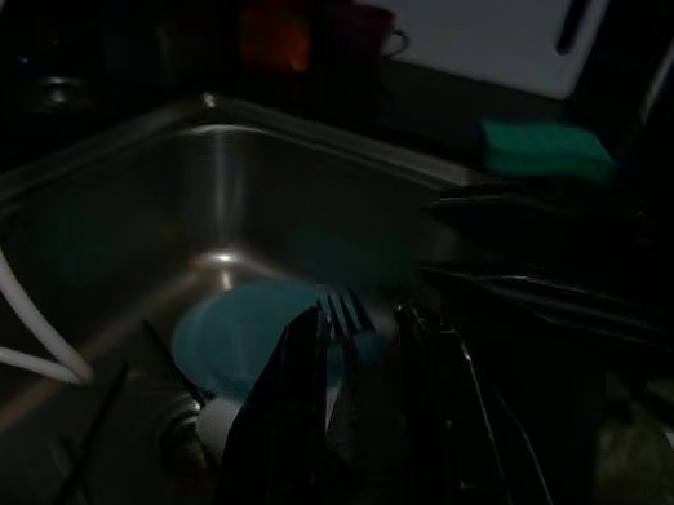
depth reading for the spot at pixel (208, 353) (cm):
53.6
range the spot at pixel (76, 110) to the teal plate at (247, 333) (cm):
28.0
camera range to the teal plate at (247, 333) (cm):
57.1
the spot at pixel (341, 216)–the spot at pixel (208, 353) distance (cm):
20.4
